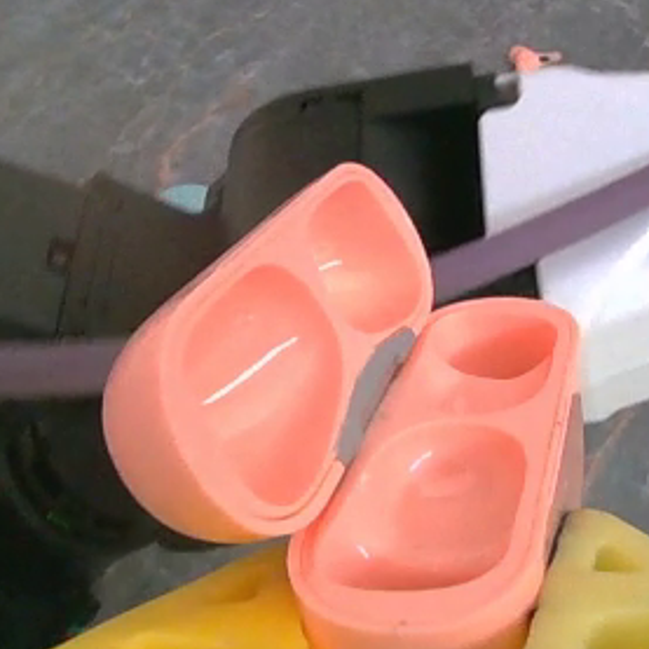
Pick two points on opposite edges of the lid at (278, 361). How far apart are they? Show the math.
Actual size ~ 2.1 cm
Edge pixels: (204, 274), (349, 446)
Size in pixels = sqrt((349 - 204)**2 + (446 - 274)**2) = 225 px
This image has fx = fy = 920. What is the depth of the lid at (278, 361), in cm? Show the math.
Depth = focal length * actual size / size in pixels = 920 * 2.1 / 225 = 8.6 cm
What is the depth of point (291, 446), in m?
0.08
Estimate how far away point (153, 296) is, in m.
0.21
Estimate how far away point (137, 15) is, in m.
0.54
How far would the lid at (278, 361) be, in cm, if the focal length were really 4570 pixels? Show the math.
Depth = focal length * actual size / size in pixels = 4570 * 2.1 / 225 = 42.7 cm
